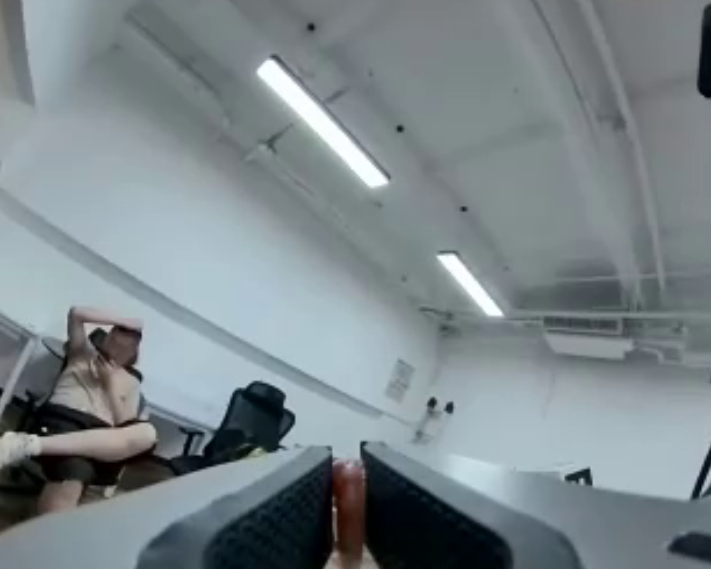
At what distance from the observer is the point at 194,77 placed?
8.425 ft

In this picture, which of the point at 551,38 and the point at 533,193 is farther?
the point at 533,193

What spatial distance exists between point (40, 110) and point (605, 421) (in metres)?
6.347

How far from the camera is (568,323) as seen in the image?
3726 millimetres

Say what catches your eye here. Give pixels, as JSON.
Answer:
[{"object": "shrimp", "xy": [345, 512]}]

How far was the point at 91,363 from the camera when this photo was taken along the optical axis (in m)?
1.690

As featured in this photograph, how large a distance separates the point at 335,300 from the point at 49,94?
136.41 inches

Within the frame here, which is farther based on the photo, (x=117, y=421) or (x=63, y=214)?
(x=63, y=214)

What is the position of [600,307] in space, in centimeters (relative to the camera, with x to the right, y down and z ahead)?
(295.7, 30.2, 377.8)

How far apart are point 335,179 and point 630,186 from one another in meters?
2.693

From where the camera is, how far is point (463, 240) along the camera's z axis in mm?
3569

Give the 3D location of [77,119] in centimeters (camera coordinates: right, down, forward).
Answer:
(-231.7, -136.9, 226.3)

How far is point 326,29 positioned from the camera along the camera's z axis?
6.991 ft

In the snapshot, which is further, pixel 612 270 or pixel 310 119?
pixel 612 270

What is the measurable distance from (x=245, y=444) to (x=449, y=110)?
9.248 ft

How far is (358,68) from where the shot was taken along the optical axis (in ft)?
7.928

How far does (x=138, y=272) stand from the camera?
2713mm

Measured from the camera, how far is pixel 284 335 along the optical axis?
365.2 cm
